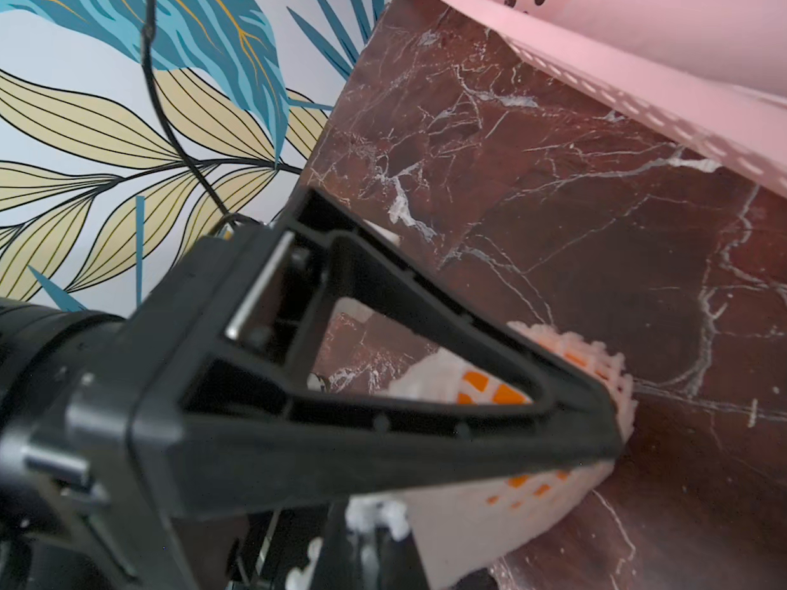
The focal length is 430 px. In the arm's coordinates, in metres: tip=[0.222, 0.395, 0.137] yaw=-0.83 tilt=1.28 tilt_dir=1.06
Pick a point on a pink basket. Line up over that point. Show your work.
Pink basket: pixel (772, 21)
Where the gripper would land: (606, 560)
Offset right in the image ~ 0.139 m
Offset up in the image ~ 0.175 m
Image right, in the arm's axes = (cos(yaw), sin(yaw)) = (cos(-0.83), sin(-0.83)) = (0.675, -0.738)
Image up, in the arm's axes = (-sin(yaw), cos(yaw)) = (0.738, 0.675)
Move = offset right * image right + offset up * image up = 0.139 * (0.675, -0.738) + 0.175 * (0.738, 0.675) = (0.223, 0.016) m
Goal = tip + move = (0.222, 0.395) + (0.223, 0.016) = (0.445, 0.411) m
Distance to move = sqrt(0.223**2 + 0.016**2) = 0.224 m
Lined up already (within 0.02 m)? 0.224 >= 0.02, so no
